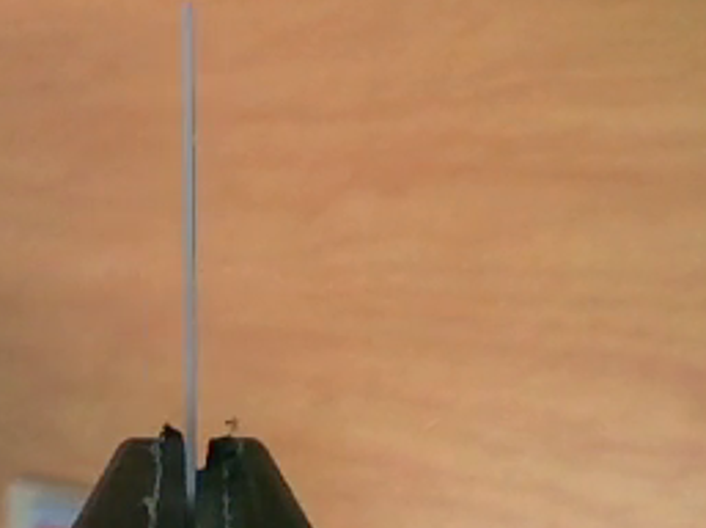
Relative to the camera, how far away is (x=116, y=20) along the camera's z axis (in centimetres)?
36.5

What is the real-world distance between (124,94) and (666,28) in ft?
0.600

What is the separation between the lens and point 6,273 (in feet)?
1.336

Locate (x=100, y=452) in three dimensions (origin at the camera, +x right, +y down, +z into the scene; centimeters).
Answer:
(-8.9, 6.6, 38.3)

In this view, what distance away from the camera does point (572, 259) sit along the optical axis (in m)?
0.282

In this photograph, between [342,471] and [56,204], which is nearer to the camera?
[342,471]

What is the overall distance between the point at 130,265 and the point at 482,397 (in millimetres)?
134

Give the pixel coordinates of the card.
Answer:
[190, 226]

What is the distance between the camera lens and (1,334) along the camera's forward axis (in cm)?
41.2

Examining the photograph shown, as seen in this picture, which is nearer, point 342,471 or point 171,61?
point 342,471

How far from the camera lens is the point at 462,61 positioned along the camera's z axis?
0.293 meters

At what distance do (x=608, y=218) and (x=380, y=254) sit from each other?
6.6cm

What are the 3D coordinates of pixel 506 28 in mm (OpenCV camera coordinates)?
(40, -61, 285)

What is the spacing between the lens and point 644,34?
266 millimetres

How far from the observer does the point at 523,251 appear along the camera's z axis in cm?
28.8

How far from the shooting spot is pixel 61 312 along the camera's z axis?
15.38 inches

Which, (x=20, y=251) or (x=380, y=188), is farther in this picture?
(x=20, y=251)
